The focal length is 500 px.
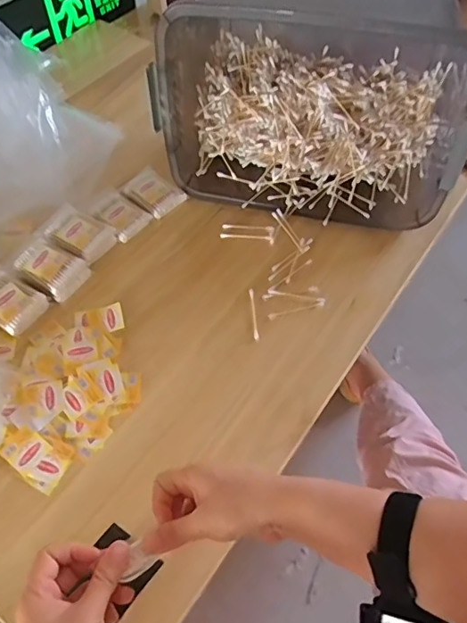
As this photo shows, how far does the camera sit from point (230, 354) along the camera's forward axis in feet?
1.932

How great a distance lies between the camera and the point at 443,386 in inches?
44.89

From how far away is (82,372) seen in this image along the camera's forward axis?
57.4cm

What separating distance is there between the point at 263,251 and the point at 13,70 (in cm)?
47.7

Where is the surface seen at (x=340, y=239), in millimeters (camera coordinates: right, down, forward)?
(144, -97, 673)

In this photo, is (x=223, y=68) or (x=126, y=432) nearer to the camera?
(x=126, y=432)

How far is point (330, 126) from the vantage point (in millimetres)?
691

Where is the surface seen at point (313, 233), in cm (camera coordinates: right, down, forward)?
(10.9, -10.7, 68.1)

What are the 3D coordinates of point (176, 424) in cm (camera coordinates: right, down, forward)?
(-6.2, 12.4, 54.6)

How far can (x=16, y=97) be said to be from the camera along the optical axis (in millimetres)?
722

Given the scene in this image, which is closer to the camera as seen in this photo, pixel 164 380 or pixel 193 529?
pixel 193 529

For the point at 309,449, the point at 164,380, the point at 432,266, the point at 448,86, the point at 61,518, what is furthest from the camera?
the point at 432,266

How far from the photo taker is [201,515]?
0.395 metres

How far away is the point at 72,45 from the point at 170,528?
3.109 ft

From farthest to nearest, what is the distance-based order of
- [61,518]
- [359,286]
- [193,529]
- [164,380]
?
[359,286], [164,380], [61,518], [193,529]

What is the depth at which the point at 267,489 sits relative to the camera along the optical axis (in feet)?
1.265

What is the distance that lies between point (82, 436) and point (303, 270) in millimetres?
334

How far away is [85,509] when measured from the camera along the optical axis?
501 millimetres

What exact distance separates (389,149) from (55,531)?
2.055 ft

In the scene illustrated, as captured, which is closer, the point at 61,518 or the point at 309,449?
the point at 61,518

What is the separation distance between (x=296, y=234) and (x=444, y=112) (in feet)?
0.998

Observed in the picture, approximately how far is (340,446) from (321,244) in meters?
0.571

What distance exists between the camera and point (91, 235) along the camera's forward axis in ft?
2.127
